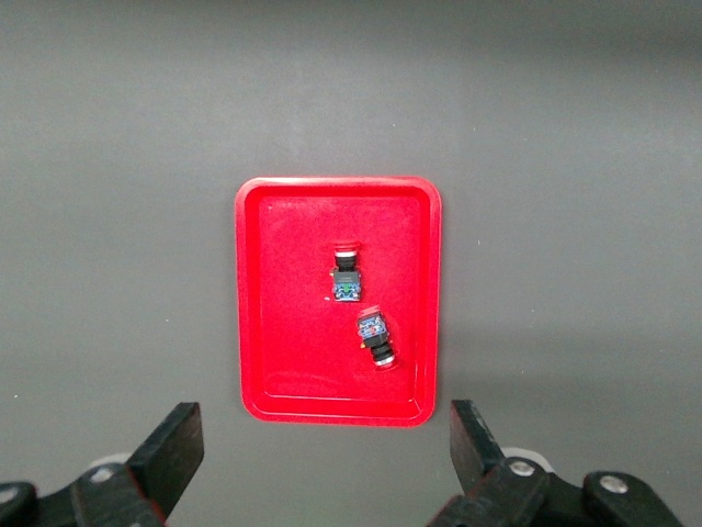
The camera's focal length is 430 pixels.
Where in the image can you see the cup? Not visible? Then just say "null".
null

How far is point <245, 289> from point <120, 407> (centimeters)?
Roughly 28.2 cm.

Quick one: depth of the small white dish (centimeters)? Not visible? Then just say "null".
null

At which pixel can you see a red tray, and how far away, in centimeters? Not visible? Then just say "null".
<253, 331>, 59.0 cm

